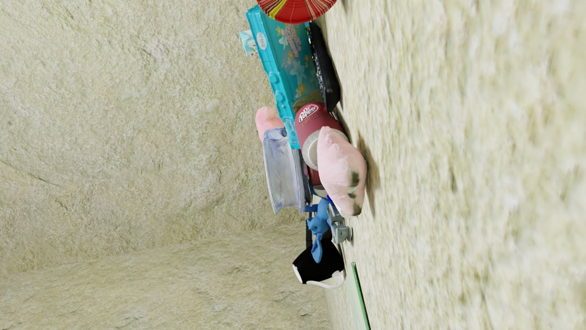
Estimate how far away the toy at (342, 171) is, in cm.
46.6
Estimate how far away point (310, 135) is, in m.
0.555
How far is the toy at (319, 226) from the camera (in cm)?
89.7
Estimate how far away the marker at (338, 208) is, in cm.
66.1
